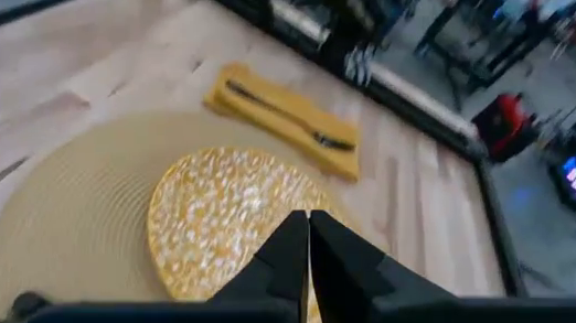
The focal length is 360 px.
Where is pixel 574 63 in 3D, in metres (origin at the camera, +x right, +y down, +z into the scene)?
(2.716, -0.930, 3.533)

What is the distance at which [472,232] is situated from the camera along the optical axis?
23.03 inches

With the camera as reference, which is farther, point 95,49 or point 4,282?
point 95,49

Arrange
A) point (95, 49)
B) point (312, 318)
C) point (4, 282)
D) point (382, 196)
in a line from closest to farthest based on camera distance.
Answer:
1. point (4, 282)
2. point (312, 318)
3. point (95, 49)
4. point (382, 196)

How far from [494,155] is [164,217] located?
3.039 metres

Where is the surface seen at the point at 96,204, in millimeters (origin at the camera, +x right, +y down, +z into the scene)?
(-164, 37, 299)

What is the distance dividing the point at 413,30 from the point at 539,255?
2359 millimetres

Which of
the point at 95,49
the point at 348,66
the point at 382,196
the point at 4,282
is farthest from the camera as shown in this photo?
the point at 348,66

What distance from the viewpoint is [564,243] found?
2.659 metres

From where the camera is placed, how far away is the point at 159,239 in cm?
29.3

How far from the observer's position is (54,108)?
34.0cm

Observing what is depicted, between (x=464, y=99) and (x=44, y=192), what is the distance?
3.584 meters

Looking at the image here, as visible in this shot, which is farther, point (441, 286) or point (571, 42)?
point (571, 42)

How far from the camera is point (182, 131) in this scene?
40.6cm

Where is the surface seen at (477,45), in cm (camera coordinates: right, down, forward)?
(177.4, -108.7, 346.3)

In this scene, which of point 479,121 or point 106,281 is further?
point 479,121

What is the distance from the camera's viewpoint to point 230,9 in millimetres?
669

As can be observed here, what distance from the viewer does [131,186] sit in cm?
32.8

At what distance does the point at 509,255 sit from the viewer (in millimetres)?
569

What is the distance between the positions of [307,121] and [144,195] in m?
0.274

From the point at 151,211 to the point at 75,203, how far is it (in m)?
0.062

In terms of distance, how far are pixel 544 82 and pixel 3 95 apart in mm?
4252

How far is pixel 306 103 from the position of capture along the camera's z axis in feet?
1.859
